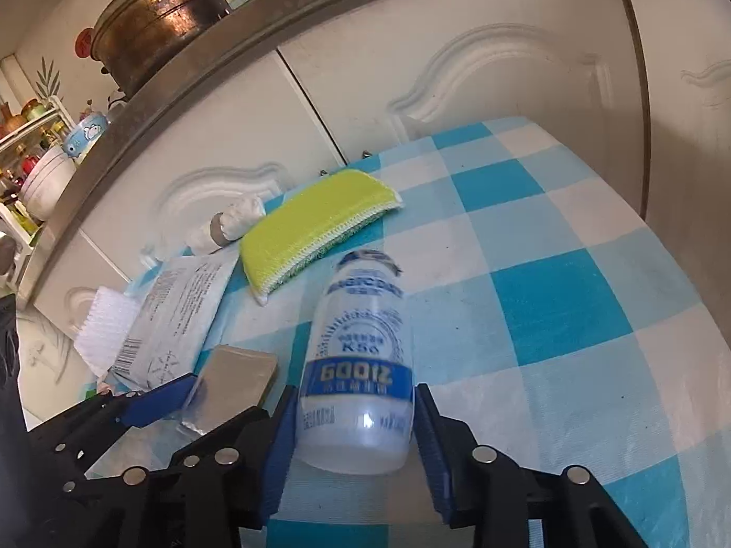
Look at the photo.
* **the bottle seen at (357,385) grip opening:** 1.5 inches
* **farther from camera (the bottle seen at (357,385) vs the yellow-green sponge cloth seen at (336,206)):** The yellow-green sponge cloth
